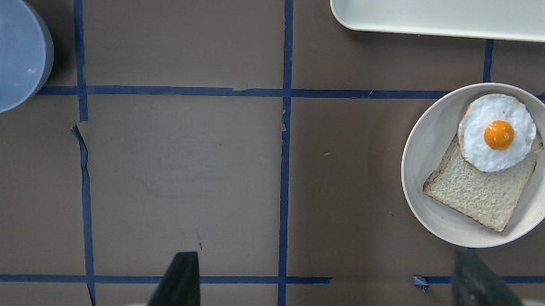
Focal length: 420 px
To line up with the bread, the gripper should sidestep right.
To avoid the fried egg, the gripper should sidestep left.
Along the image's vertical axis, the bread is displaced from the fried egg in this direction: down.
